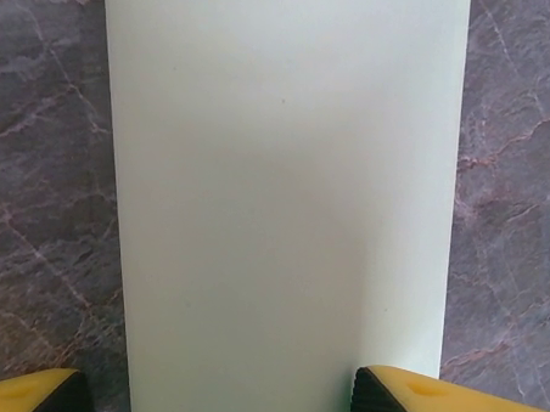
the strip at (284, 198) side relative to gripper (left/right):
Right
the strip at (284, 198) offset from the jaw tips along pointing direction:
16 millimetres
